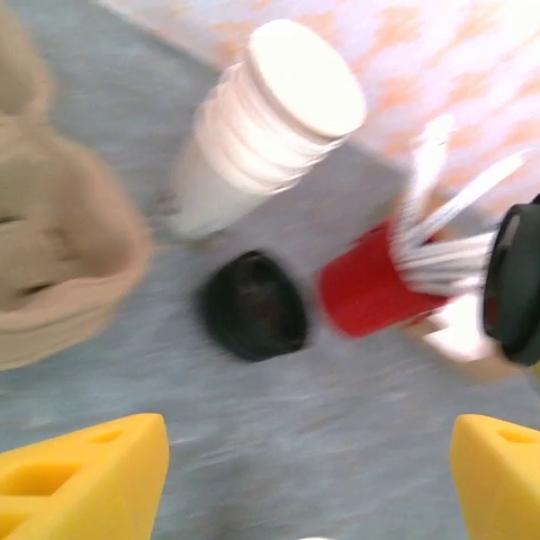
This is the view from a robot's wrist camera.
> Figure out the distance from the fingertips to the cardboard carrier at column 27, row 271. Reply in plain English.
The Euclidean distance from the gripper fingertips to the cardboard carrier at column 27, row 271 is 220 mm.
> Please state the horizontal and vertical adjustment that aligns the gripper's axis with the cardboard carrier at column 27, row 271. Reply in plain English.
The alignment correction needed for the cardboard carrier at column 27, row 271 in the end effector's frame is 158 mm left and 35 mm down.
